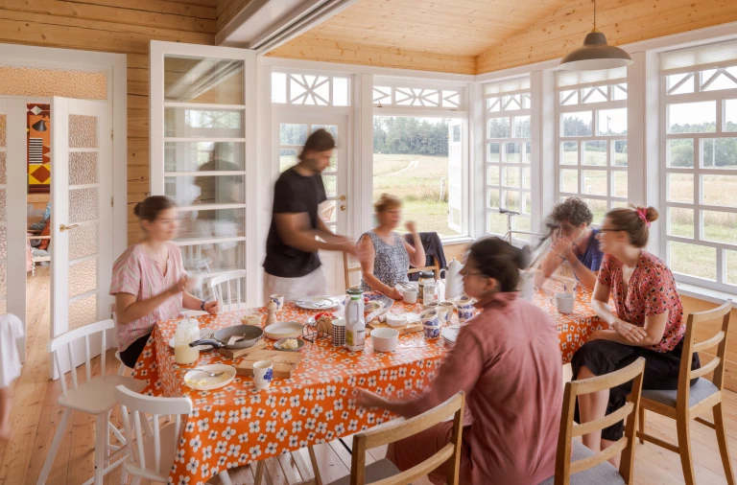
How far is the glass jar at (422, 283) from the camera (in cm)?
289.8
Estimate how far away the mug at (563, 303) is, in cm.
265.4
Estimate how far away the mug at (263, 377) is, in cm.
178.5
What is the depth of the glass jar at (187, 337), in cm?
211.9
